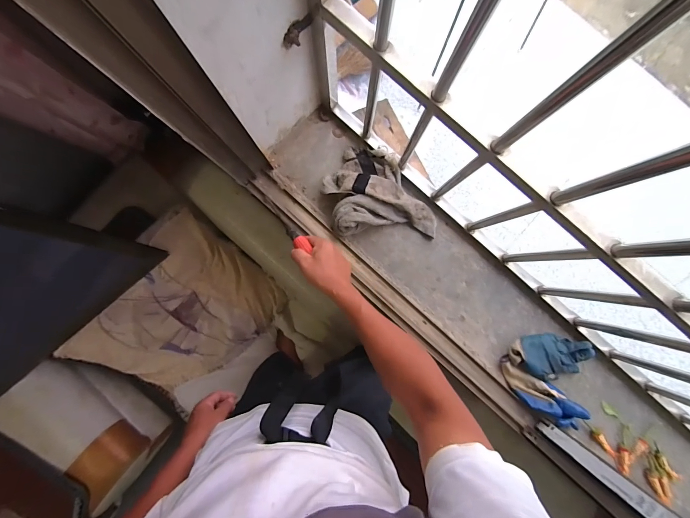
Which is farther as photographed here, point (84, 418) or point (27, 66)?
point (84, 418)

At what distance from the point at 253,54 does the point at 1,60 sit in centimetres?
36.6

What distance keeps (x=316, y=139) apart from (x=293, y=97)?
0.13 m

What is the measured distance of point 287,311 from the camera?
50.17 inches

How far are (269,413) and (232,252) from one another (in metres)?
0.80

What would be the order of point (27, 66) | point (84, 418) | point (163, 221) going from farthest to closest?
point (84, 418) → point (163, 221) → point (27, 66)

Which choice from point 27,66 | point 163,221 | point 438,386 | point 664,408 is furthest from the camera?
point 163,221

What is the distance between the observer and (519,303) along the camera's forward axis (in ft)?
2.36

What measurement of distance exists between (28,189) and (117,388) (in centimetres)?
70.8

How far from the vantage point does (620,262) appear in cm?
41.6

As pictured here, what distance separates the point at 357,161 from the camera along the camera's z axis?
71.6 cm

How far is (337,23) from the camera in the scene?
439mm

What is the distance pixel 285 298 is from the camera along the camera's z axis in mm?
1274

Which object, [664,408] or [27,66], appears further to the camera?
[664,408]

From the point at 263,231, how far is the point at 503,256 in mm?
624

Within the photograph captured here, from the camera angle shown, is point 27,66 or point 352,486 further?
point 27,66

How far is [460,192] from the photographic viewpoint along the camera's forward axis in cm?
169.0

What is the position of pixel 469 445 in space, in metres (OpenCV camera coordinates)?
(0.125, 0.187, 0.322)

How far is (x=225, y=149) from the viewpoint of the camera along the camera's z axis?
0.54m

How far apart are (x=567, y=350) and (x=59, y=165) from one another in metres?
1.38

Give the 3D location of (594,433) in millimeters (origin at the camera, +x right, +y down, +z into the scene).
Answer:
(540, 378, 696)

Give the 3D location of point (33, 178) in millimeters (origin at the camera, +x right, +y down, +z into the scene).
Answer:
(-837, -217, 861)

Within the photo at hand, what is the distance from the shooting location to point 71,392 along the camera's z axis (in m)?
1.09
